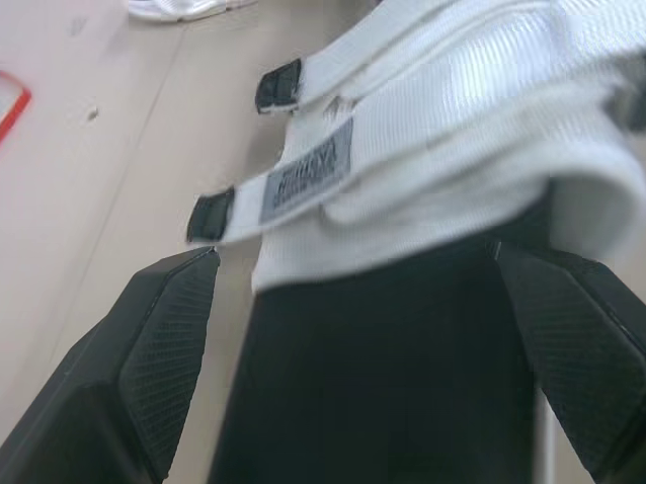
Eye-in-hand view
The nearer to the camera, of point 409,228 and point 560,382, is point 560,382.
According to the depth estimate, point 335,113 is 132 mm from the camera.
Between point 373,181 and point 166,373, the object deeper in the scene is point 373,181.
